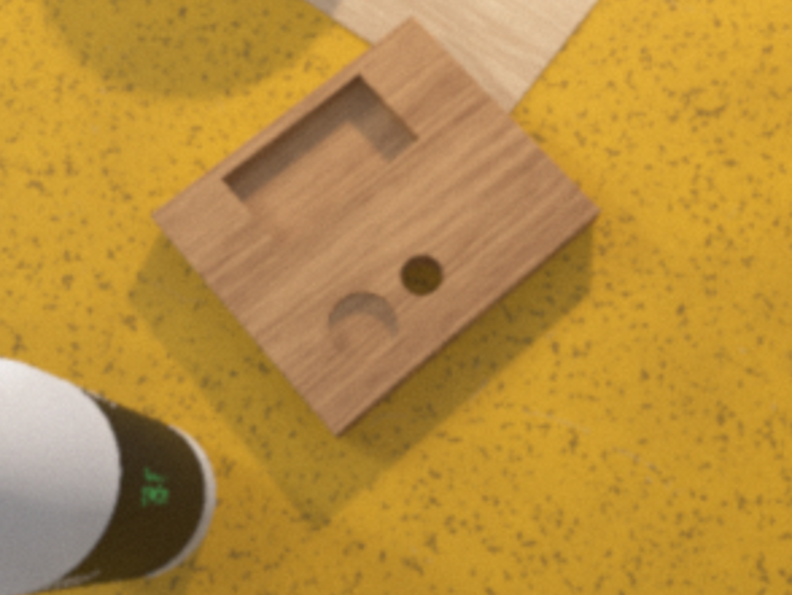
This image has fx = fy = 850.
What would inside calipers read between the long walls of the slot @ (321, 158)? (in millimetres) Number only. 41
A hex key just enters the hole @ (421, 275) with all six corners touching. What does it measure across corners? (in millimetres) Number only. 18
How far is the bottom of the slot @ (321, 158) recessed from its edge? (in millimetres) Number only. 9
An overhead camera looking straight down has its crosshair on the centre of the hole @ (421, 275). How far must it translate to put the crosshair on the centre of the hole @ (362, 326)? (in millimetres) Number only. 32
